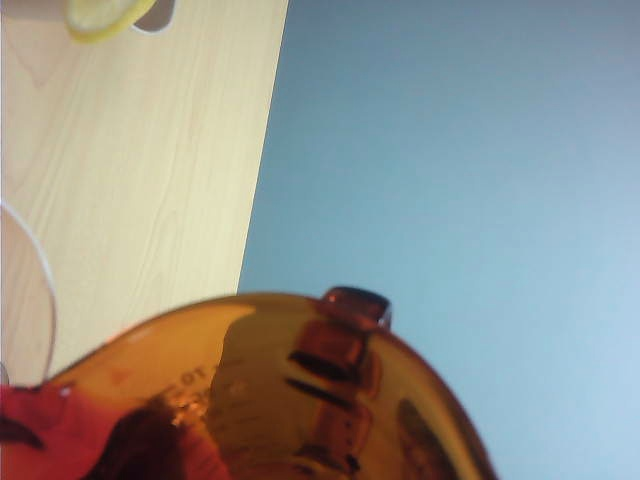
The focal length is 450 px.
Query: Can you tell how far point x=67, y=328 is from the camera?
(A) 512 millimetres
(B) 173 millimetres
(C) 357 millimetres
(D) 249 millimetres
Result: C
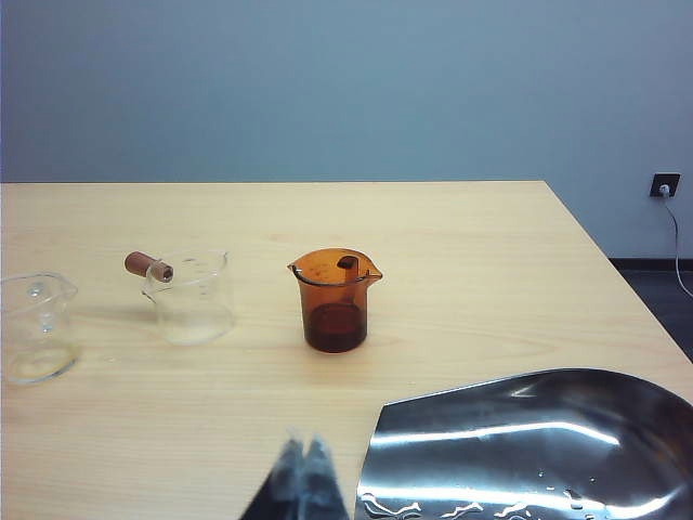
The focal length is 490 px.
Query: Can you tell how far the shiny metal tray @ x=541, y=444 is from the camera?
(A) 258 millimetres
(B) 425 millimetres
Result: A
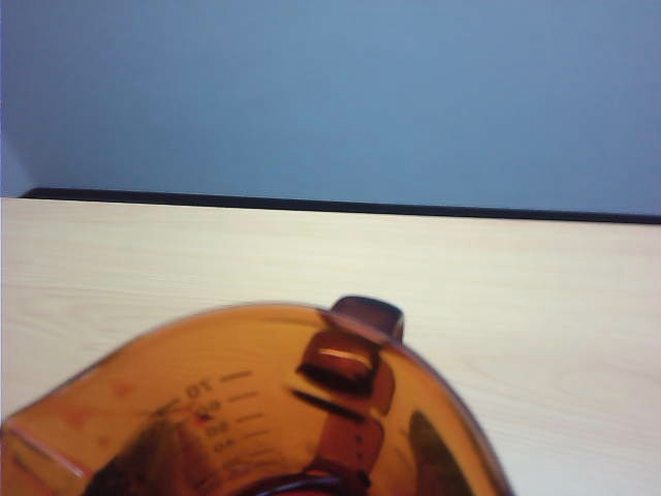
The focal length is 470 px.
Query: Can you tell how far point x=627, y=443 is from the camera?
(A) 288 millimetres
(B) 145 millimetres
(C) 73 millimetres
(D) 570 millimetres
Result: A
